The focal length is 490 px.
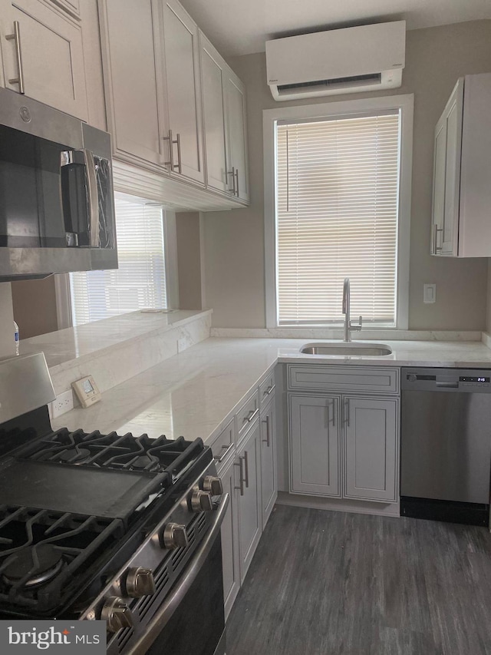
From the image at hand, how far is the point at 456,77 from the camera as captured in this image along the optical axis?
2.89m

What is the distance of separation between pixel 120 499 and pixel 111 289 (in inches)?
106

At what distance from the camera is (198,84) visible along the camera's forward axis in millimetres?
2352

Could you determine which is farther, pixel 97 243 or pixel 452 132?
pixel 452 132

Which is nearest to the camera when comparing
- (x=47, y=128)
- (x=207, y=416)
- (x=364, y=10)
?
(x=47, y=128)

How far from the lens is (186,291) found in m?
3.41

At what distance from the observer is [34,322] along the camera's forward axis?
372cm

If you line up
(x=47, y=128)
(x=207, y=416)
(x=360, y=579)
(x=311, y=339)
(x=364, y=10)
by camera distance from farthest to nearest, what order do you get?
(x=311, y=339) → (x=364, y=10) → (x=360, y=579) → (x=207, y=416) → (x=47, y=128)

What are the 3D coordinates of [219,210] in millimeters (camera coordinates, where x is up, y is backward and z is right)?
(793, -3303, -174)

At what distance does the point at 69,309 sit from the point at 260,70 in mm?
2188

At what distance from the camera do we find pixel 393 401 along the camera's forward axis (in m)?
2.63

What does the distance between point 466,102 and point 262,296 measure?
1656 mm

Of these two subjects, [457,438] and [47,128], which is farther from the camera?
[457,438]

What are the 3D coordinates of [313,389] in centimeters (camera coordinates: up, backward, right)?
(-35, -274, 38)

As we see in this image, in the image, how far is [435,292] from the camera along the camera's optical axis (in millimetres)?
3088

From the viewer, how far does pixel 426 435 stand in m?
2.60

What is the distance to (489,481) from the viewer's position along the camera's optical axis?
255cm

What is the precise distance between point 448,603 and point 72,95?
2.36 meters

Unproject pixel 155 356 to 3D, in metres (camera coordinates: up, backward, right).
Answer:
(-0.15, -2.57, -0.47)

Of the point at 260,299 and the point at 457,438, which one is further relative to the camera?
the point at 260,299

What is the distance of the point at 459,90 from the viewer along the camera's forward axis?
231cm

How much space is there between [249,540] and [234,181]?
1.95 meters

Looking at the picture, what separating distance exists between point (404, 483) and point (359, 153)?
201 cm
